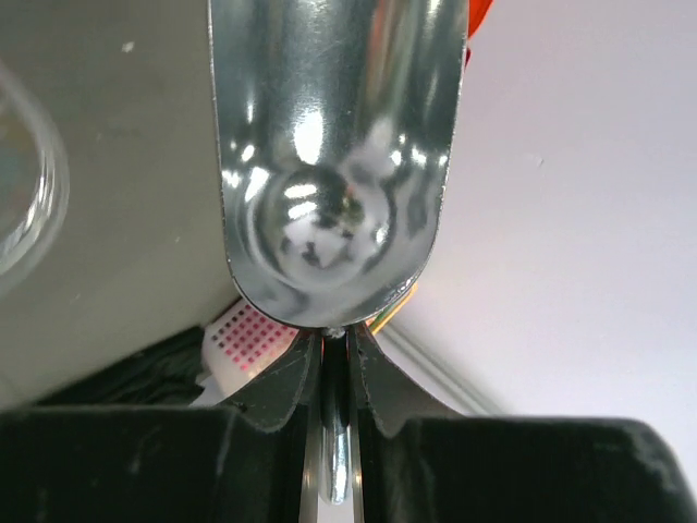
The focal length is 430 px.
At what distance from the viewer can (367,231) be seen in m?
0.120

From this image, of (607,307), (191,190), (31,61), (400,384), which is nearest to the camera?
(400,384)

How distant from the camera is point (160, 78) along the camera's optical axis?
0.237 metres

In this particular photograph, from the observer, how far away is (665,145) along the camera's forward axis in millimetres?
428

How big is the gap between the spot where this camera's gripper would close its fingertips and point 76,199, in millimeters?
193

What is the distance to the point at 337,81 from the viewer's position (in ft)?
0.346

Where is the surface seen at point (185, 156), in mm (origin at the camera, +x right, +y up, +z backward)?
(-113, 76, -295)

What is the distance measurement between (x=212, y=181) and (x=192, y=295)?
14.8cm

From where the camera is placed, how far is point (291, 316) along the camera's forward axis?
0.385 feet

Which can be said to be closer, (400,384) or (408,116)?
(400,384)

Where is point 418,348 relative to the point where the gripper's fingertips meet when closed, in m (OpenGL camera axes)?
(0.137, -0.137, -0.660)

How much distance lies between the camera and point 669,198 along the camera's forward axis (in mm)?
448

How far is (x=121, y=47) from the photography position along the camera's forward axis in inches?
8.18

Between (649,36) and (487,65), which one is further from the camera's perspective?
(487,65)

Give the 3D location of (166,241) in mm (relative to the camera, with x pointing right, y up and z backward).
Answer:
(-146, 19, -341)

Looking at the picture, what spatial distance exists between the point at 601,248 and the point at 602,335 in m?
0.131

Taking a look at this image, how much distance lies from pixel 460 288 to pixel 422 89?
60.9 cm

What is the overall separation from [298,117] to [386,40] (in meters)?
0.028

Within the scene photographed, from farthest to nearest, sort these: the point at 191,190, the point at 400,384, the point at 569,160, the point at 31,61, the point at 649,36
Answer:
the point at 569,160 > the point at 649,36 > the point at 191,190 > the point at 31,61 > the point at 400,384

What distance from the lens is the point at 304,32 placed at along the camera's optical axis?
0.098 m

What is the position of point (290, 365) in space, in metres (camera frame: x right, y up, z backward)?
(-0.013, -0.023, -0.097)

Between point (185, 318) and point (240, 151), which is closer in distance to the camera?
point (240, 151)

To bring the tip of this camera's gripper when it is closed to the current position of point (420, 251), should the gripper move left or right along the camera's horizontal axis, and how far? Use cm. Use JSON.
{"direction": "right", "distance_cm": 2.4}

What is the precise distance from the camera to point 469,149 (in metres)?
0.560

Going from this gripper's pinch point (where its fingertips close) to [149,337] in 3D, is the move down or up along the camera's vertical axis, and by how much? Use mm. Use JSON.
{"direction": "down", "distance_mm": 52}

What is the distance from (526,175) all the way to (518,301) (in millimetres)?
195

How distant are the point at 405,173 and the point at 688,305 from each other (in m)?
0.536
